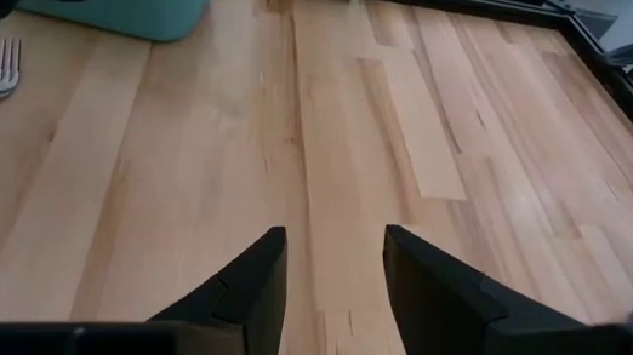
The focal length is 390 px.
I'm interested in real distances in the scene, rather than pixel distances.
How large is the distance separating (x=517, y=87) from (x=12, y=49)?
0.496 metres

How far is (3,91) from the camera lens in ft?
0.929

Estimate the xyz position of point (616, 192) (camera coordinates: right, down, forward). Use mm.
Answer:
(281, 14, 375)

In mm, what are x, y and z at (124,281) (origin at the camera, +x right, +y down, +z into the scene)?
(-112, 61, 226)

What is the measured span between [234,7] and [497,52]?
31.9 centimetres

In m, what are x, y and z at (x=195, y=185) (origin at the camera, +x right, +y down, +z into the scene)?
(-0.085, 0.006, 0.276)

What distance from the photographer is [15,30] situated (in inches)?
12.88

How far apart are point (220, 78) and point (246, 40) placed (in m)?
0.066

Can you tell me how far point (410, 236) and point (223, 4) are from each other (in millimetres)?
400

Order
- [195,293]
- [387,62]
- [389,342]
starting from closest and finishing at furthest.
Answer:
[195,293] < [389,342] < [387,62]

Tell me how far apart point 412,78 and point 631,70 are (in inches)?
11.86

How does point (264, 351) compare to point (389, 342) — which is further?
point (389, 342)

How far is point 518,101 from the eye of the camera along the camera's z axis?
431mm

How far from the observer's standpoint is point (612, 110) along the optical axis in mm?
463

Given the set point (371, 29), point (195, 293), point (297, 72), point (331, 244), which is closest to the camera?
point (195, 293)

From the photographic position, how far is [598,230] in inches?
13.34

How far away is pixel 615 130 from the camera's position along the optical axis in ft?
1.443

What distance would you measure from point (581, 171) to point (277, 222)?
304 millimetres

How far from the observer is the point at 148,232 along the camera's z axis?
0.247m

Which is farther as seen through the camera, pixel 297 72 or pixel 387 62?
pixel 387 62

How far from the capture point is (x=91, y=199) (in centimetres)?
25.2

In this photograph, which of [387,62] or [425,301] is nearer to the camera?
[425,301]

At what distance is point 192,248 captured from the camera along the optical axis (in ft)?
0.811
